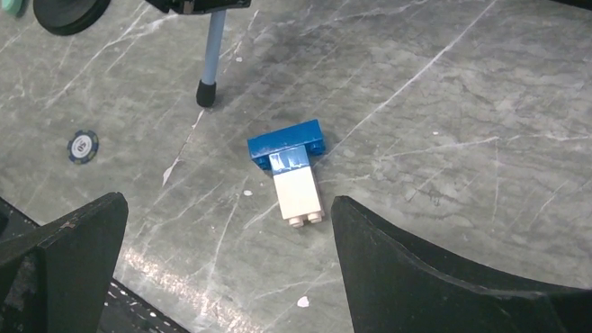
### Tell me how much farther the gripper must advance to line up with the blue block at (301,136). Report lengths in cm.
Around 14 cm

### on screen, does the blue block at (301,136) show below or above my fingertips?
Above

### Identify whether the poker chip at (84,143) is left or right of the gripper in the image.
Left

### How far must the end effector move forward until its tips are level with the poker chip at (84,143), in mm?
Around 207 mm

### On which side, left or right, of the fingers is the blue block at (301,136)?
Right

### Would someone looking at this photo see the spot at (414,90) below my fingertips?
No

